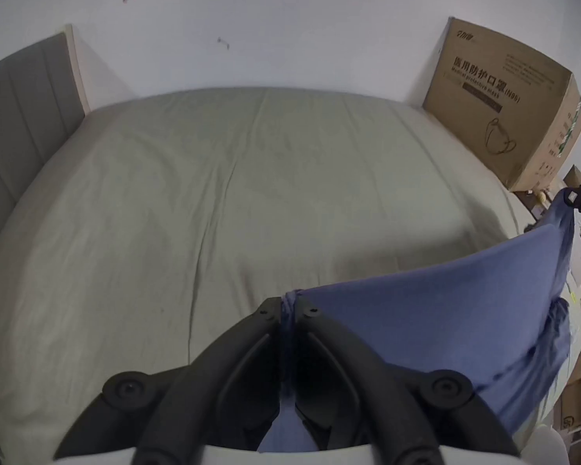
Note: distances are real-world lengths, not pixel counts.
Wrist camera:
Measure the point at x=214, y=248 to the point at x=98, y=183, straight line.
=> I'd say 30.8 cm.
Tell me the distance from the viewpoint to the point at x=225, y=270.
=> Its depth is about 26.9 cm.
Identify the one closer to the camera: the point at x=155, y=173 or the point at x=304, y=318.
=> That would be the point at x=304, y=318.
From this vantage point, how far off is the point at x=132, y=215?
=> Somewhere near 29.5 cm.
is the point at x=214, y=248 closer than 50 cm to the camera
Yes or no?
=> Yes.
